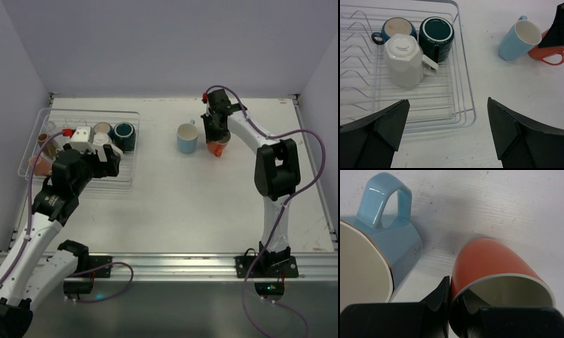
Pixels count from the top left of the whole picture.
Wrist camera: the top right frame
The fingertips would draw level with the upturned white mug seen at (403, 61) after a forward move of 11 cm.
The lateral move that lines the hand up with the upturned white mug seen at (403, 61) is 8 cm left.
